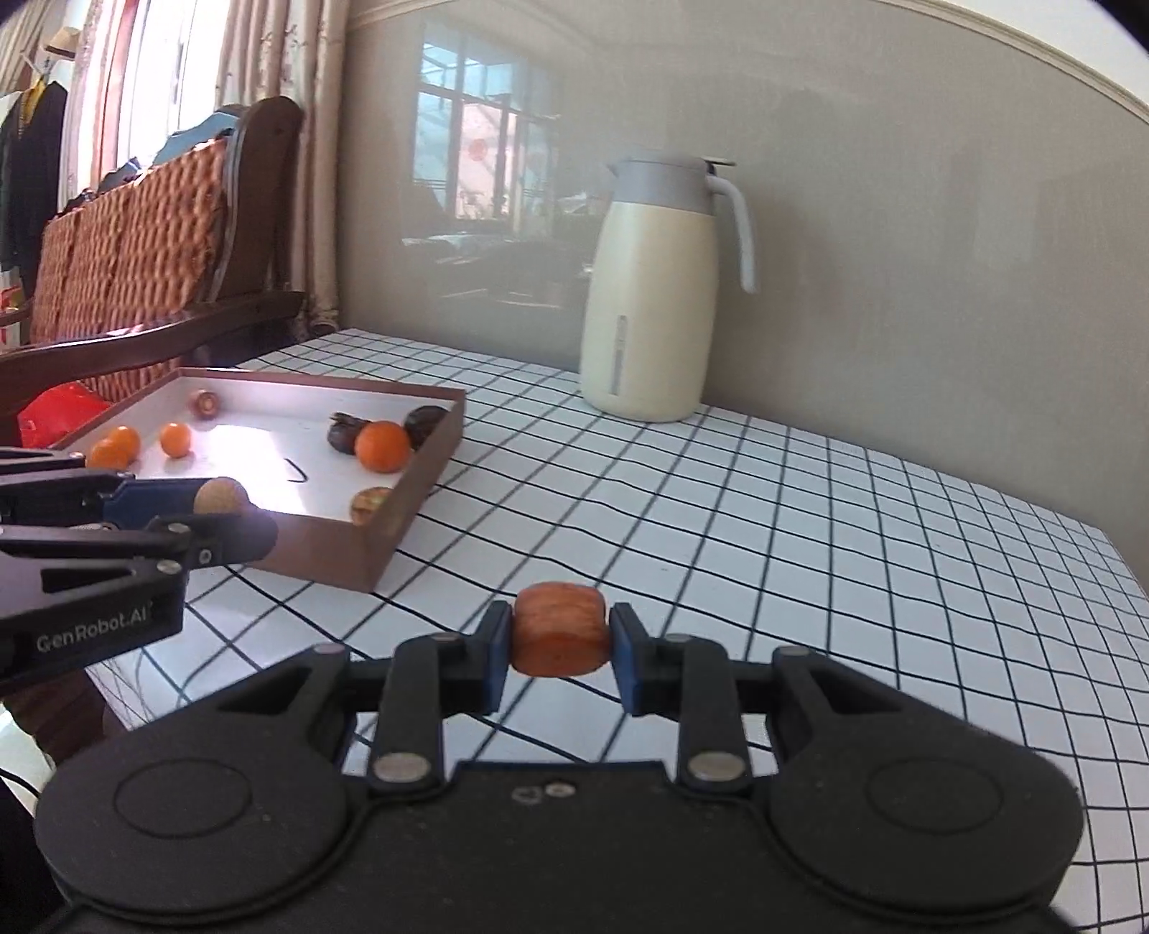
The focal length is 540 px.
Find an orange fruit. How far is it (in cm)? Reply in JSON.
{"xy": [380, 445], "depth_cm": 38.1}
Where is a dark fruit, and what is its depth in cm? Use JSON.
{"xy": [424, 419], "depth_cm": 40.4}
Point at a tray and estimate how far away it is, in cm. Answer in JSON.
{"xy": [265, 439], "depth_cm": 42.3}
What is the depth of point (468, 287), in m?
0.704
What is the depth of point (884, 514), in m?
0.409
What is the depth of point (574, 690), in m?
0.238
